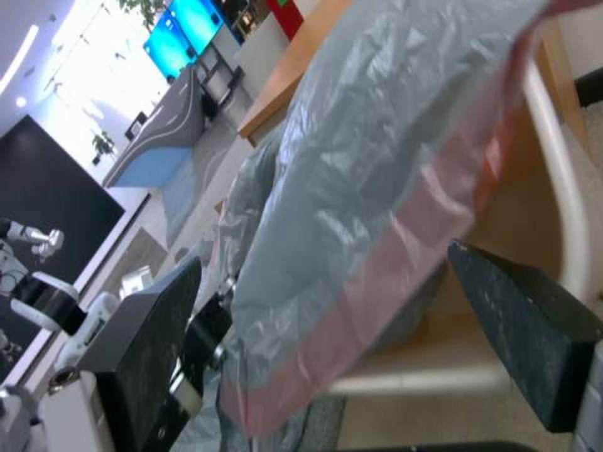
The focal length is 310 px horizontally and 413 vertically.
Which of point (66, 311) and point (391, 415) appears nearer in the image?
point (391, 415)

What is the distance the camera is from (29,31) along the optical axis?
397.8cm

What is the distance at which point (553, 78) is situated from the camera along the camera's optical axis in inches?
14.18

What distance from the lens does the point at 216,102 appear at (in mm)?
5513

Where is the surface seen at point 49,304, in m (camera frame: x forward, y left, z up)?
(2.057, 1.709, -0.388)

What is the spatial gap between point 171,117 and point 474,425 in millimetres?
5318

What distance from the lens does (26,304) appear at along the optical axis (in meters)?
1.948

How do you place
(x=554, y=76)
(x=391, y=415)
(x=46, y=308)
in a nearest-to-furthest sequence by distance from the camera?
(x=554, y=76), (x=391, y=415), (x=46, y=308)

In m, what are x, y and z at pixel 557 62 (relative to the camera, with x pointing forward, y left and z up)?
(0.419, -0.354, 0.172)

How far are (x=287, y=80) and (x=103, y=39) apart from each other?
563.5 centimetres

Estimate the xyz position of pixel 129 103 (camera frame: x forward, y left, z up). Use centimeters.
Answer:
(504.5, 284.5, 155.1)

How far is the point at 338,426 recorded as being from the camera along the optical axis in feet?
2.093

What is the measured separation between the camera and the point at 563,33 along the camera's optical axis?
592mm

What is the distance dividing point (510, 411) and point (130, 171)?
555.0cm

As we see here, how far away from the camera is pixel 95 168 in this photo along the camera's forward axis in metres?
4.864

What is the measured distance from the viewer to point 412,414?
0.554 m

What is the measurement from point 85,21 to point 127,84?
0.828m

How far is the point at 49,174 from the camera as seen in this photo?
4503 millimetres

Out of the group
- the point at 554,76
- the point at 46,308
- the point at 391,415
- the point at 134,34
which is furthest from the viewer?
the point at 134,34

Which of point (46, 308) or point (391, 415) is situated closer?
point (391, 415)

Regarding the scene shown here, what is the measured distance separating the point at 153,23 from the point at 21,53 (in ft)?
5.872

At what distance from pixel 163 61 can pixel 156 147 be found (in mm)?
1167
